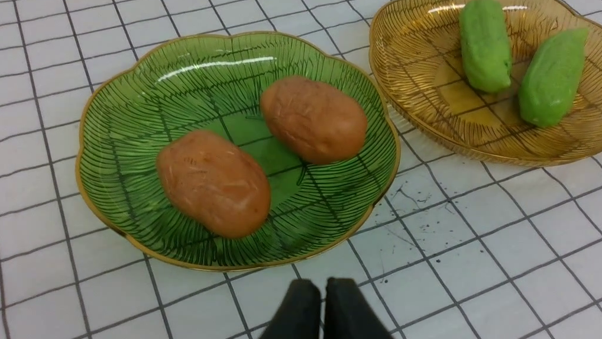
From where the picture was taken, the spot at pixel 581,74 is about 49cm away.
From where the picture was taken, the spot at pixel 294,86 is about 43cm away.
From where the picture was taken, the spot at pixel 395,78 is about 52cm away.
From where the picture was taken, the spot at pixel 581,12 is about 62cm away.
